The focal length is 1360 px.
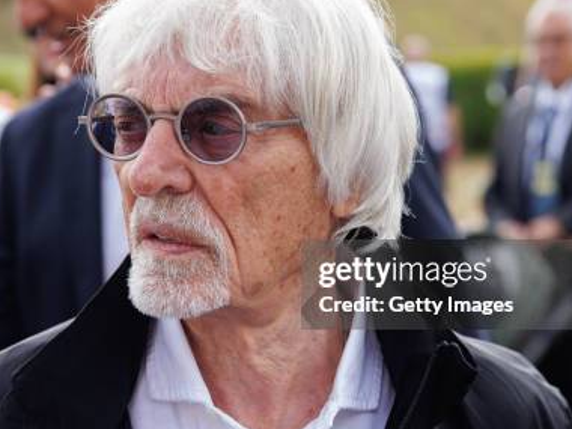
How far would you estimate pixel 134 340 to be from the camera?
211cm

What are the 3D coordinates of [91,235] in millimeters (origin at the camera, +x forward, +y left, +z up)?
(2769, 398, -43)

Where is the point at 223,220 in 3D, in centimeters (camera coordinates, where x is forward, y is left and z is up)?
(204, 9, -1)

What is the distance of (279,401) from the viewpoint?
210 cm

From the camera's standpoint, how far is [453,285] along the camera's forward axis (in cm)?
211

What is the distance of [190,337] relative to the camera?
215 centimetres

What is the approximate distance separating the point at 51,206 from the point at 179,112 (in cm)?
89

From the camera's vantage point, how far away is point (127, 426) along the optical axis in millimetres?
2003

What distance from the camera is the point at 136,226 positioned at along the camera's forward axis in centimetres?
205

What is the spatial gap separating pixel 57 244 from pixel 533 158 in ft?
14.5

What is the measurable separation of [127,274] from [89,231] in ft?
2.21

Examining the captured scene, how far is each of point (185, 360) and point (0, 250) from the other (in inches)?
34.9

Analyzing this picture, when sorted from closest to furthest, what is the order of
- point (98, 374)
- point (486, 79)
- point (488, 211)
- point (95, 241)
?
1. point (98, 374)
2. point (95, 241)
3. point (488, 211)
4. point (486, 79)

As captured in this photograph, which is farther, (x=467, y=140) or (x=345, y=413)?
(x=467, y=140)

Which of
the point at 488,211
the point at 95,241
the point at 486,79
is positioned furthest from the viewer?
the point at 486,79

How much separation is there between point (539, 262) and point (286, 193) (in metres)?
0.77

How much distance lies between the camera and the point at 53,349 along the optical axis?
2.01 m

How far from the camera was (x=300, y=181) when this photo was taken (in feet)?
6.81

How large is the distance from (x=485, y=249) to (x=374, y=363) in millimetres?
255

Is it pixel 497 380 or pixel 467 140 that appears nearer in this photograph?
pixel 497 380

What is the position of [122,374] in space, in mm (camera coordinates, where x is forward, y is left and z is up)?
(2051, 246, -241)

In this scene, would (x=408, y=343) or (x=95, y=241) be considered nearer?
(x=408, y=343)

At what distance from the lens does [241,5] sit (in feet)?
6.61
